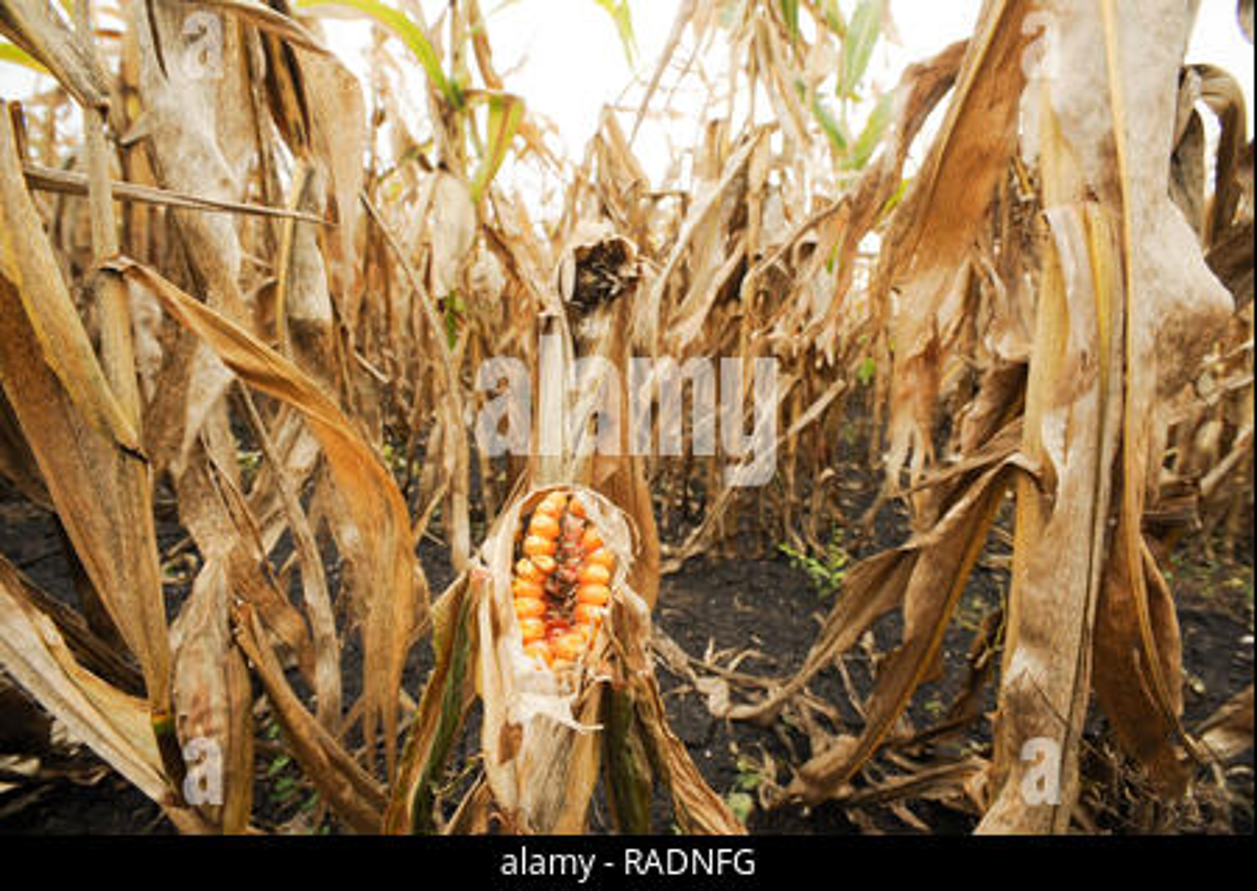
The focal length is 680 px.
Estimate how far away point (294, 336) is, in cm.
37.5
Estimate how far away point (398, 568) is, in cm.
33.8
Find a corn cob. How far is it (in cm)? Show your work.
Position in the image: (560, 582)
Edges: (557, 668), (562, 495)
Span in the image = √((562 − 557)² + (668 − 495)²) = 173 px
True span ≈ 8.5 cm
Distance = focal length × true span ÷ span in the image = 680 × 8.5 ÷ 173 = 33.4 cm
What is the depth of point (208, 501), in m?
0.352
